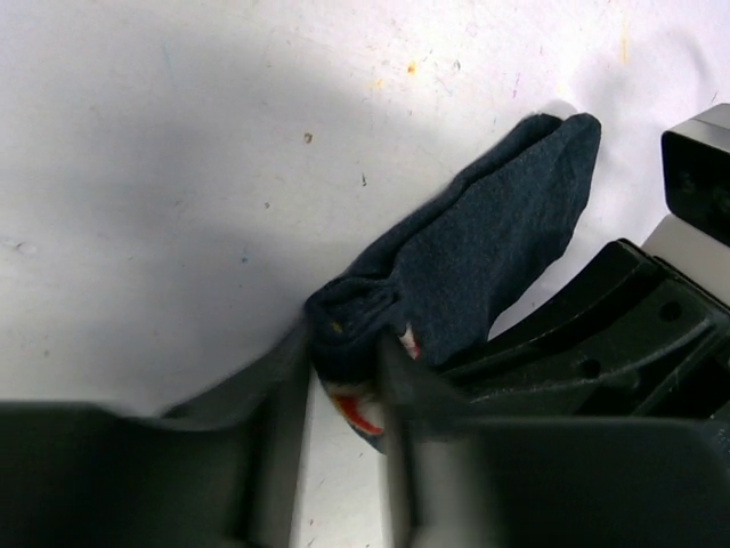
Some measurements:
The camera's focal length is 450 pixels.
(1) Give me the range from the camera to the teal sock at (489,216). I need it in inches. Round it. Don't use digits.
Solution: Seven inches.
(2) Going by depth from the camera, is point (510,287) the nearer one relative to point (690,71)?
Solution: Yes.
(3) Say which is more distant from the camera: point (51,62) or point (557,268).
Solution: Point (557,268).
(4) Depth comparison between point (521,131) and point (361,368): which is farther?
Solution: Point (521,131).
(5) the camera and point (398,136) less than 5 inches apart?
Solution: No.
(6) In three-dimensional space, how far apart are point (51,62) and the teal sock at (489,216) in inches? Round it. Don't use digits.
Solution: Six inches.
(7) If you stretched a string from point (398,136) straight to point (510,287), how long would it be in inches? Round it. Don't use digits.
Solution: Four inches.
